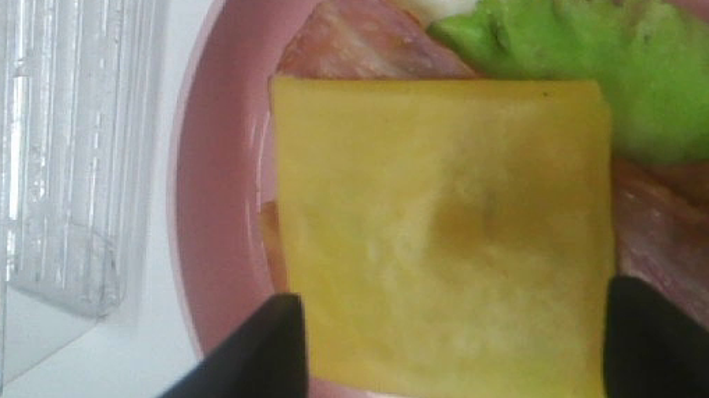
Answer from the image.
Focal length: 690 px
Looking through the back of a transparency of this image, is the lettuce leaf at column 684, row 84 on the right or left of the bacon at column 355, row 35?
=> left
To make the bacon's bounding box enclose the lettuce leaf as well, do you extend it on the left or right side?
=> right
